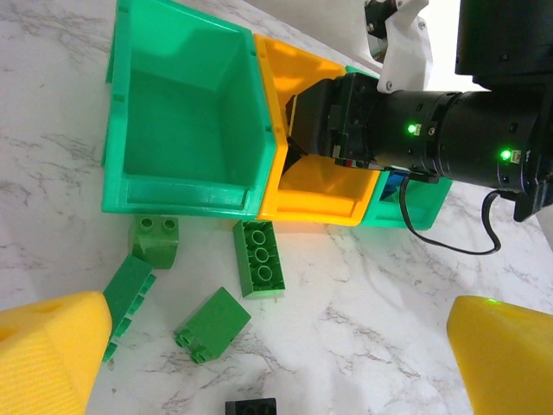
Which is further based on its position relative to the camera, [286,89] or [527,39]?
[286,89]

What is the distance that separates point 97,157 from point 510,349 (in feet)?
0.956

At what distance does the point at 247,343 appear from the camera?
0.269m

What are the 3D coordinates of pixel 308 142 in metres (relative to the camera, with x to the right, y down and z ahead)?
(0.027, -0.053, 0.281)

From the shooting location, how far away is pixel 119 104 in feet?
0.714

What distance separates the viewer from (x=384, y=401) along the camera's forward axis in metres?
0.306

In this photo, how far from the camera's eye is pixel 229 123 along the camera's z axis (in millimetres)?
346

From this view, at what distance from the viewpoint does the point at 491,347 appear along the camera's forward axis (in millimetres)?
77

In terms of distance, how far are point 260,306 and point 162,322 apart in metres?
0.083

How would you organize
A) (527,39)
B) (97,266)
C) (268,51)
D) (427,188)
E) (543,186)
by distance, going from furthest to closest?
1. (427,188)
2. (268,51)
3. (97,266)
4. (543,186)
5. (527,39)

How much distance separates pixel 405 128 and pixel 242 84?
0.168 metres

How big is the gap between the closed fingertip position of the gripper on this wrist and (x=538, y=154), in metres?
0.162

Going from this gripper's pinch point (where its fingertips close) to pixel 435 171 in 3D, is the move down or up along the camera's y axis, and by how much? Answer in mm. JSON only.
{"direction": "up", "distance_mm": 52}

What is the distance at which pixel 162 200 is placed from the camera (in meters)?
0.249

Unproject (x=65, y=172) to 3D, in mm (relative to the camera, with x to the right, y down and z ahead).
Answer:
(-161, -26, 257)

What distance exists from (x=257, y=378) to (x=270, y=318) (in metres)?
0.047

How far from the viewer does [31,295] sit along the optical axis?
21.2 cm

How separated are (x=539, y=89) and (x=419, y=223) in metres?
0.257

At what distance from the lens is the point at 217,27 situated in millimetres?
311

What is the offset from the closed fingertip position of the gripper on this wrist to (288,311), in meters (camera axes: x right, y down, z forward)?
(0.010, 0.064, 0.204)

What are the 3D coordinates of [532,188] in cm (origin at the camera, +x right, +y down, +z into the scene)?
(13.8, -1.0, 17.9)

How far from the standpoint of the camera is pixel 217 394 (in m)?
0.240

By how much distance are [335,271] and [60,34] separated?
348 millimetres

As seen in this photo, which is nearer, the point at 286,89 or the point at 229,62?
the point at 229,62

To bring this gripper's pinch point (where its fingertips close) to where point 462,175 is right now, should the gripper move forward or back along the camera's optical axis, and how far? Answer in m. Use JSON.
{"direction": "forward", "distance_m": 0.108}

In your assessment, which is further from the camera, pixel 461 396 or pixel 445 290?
pixel 445 290

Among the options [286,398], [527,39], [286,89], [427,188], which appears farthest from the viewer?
[427,188]
